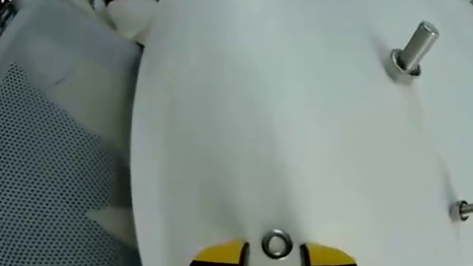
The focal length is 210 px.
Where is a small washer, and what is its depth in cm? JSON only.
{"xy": [277, 245], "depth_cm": 11.9}
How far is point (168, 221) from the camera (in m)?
0.124
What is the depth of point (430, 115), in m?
0.147
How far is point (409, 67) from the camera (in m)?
0.143
